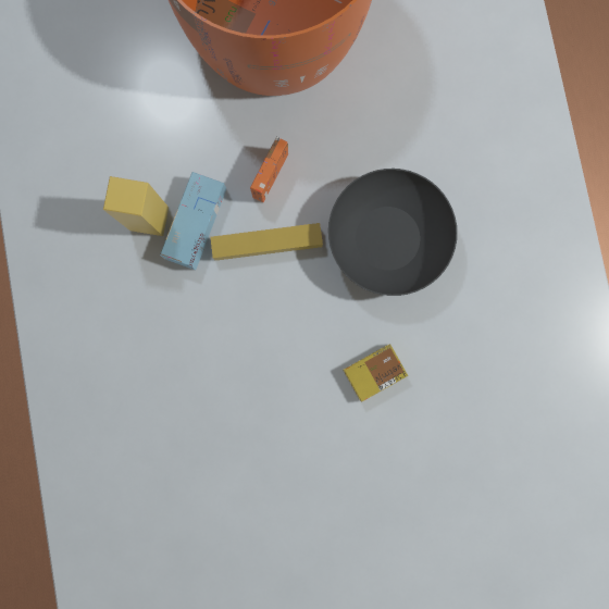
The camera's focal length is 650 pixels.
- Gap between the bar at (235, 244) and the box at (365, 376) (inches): 4.6
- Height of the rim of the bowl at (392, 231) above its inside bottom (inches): 1.3
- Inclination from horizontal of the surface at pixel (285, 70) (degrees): 87
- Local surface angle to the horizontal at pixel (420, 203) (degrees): 40
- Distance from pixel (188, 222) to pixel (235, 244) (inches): 1.9
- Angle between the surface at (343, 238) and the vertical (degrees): 50
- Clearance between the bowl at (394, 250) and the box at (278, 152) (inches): 2.6
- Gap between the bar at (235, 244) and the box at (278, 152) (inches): 1.2
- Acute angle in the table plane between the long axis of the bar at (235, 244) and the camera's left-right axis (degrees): 7
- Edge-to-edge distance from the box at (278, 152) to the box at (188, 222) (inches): 1.1
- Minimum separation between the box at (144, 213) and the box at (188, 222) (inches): 0.4
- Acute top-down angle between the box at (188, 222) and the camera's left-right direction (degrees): 70
